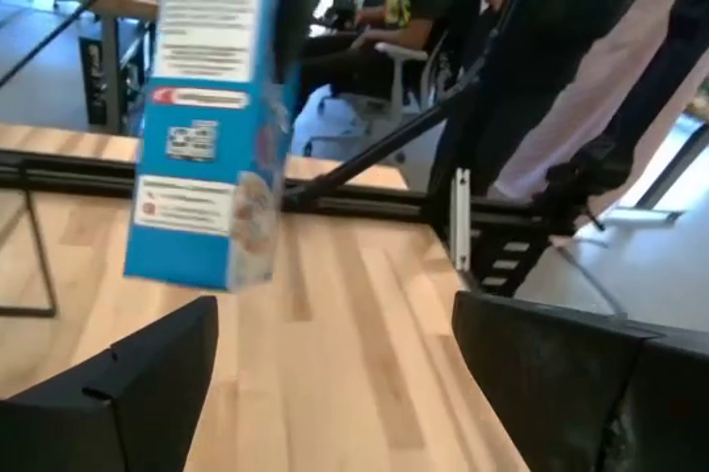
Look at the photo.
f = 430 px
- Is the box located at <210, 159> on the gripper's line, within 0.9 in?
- no
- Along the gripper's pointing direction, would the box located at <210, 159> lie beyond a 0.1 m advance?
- no
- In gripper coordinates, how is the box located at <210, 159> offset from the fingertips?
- left 1.6 in; up 1.2 in; forward 2.1 in
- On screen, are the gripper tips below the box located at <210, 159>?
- yes
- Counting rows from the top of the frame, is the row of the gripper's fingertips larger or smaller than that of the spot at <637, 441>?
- smaller
